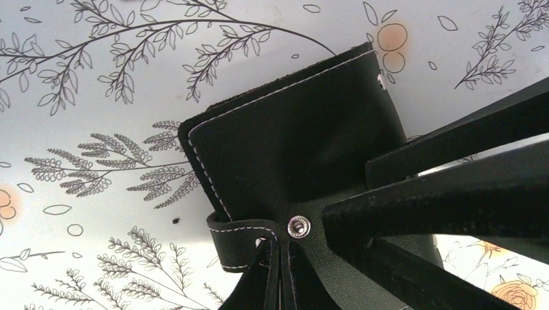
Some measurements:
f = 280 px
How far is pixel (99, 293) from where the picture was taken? ~12.6 centimetres
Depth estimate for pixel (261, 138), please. ~10.1 centimetres
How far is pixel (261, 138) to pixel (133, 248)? ~7.8 centimetres
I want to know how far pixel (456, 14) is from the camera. ~11.5 centimetres
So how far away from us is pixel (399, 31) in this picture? ~11.5 centimetres
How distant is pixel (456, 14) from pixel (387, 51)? ~3.2 centimetres
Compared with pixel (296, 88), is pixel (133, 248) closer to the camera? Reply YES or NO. NO
